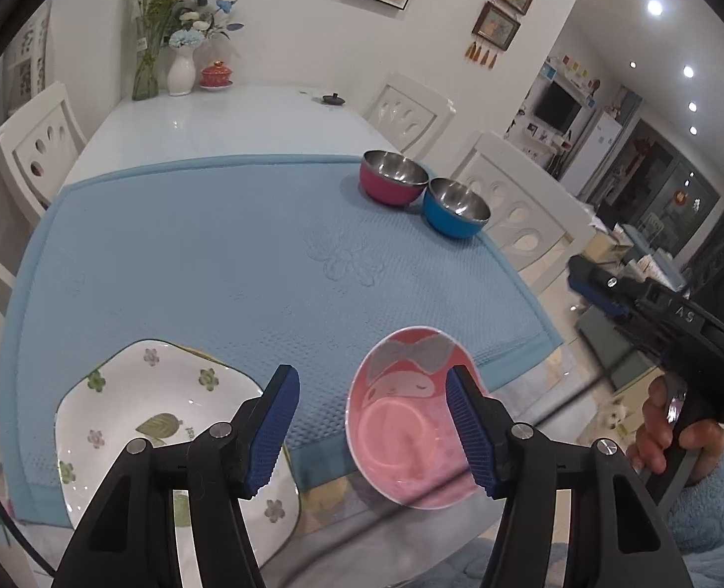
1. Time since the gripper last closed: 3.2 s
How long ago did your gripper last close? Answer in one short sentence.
My gripper last closed 3.2 s ago.
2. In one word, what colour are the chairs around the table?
White
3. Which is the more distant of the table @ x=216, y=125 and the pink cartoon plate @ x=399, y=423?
The table.
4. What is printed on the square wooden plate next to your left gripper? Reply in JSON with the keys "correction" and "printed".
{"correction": "The plate is not wooden; it is a white, glossy plate.", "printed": "flowers and leaves"}
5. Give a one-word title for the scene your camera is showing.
Dining
